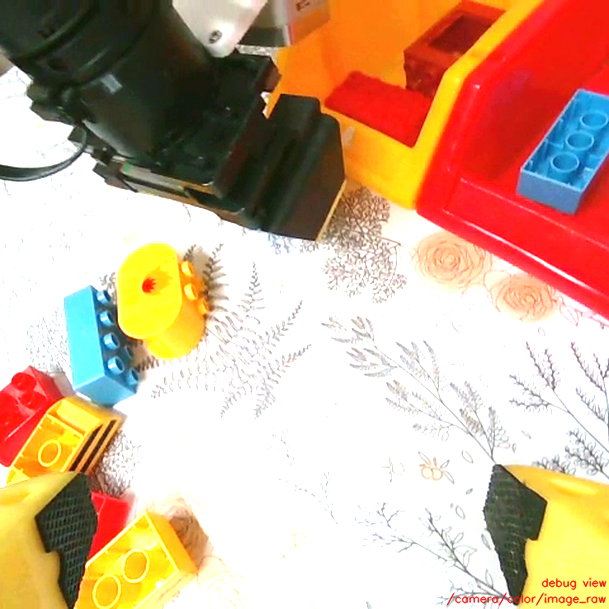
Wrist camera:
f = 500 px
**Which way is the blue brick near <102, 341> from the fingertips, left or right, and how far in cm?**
left 9.9 cm

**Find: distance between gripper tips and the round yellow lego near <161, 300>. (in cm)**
about 19.1 cm

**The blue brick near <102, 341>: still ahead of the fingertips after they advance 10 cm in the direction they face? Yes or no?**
yes

